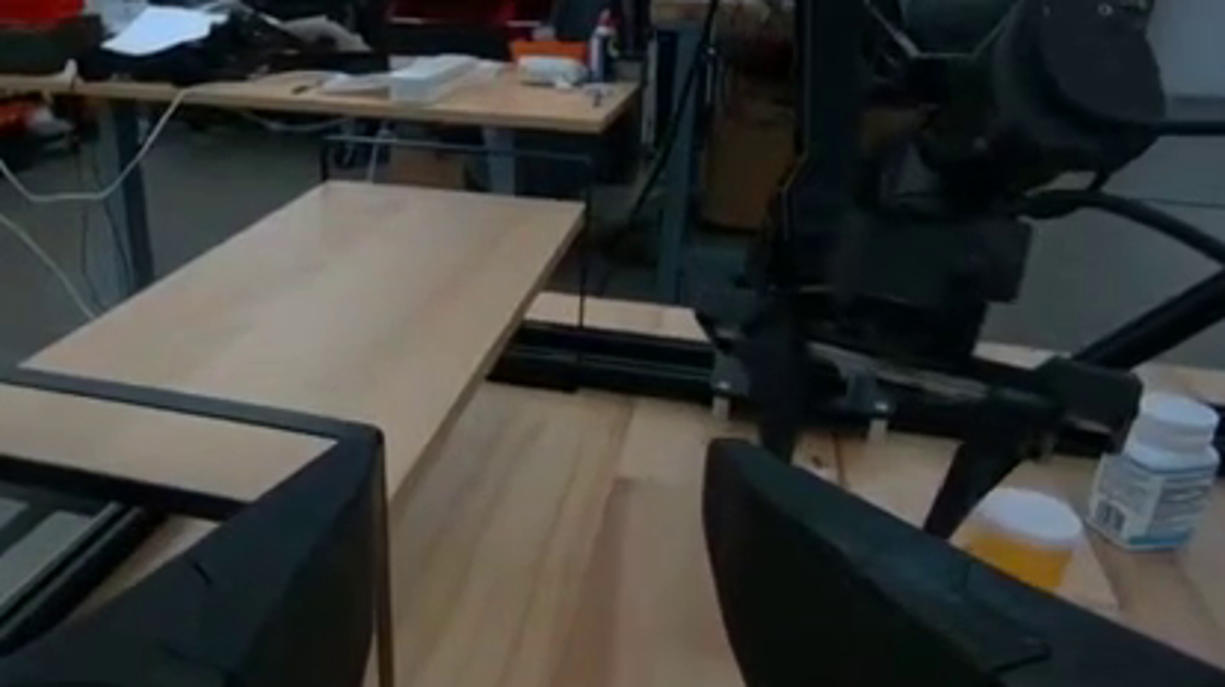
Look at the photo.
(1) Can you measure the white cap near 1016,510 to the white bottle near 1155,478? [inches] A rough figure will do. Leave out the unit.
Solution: 5
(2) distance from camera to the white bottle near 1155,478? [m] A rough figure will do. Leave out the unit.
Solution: 0.53
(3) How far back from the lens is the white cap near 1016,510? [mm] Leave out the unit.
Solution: 470
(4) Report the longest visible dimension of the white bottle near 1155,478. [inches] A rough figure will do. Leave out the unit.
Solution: 4
